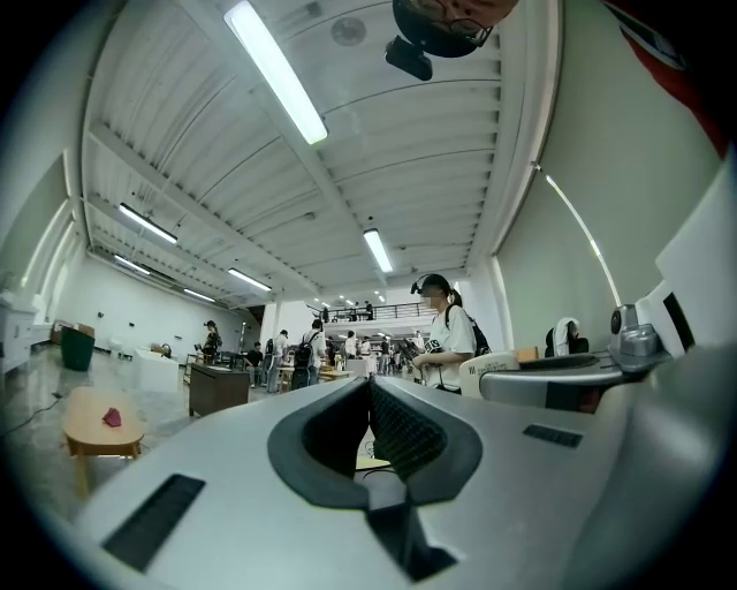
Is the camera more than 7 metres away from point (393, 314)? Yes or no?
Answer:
no
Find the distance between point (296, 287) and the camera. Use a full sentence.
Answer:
Looking through the camera, point (296, 287) is about 4.59 metres away.
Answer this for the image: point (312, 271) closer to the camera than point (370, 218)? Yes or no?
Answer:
no
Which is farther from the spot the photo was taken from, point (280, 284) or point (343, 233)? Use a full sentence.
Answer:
Comparing point (343, 233) and point (280, 284), the more distant object is point (280, 284).
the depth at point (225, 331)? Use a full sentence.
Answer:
The estimated depth of point (225, 331) from the camera is 4.09 metres.
